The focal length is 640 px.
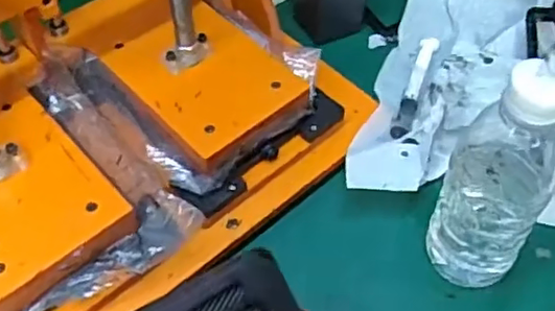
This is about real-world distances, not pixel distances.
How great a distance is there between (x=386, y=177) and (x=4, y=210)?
25.9cm

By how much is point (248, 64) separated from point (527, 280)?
259 mm

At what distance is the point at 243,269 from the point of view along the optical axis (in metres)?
0.301

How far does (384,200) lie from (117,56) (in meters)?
0.234

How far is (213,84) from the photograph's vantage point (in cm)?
48.8

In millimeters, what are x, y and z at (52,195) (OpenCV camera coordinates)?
(-147, 26, 428)

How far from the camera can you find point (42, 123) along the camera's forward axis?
1.518 ft

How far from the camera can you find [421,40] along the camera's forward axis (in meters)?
0.593

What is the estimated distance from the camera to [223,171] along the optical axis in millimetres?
456

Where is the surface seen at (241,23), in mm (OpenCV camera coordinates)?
(-30, -110, 531)

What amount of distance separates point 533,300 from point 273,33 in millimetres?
292

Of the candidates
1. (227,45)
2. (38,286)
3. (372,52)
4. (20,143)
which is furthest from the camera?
(372,52)

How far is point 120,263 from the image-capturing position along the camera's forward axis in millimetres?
420

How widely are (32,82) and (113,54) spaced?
0.063 m

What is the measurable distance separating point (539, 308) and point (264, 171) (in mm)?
214

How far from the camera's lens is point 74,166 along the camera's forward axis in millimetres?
441

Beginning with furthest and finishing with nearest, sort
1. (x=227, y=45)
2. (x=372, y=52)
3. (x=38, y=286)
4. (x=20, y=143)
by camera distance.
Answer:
(x=372, y=52) → (x=227, y=45) → (x=20, y=143) → (x=38, y=286)

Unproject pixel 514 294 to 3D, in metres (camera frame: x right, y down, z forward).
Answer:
(0.165, 0.097, 0.450)

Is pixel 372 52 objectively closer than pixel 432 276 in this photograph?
No

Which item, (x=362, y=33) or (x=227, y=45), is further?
(x=362, y=33)

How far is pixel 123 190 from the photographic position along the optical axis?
0.443m

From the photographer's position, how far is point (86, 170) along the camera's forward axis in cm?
44.1
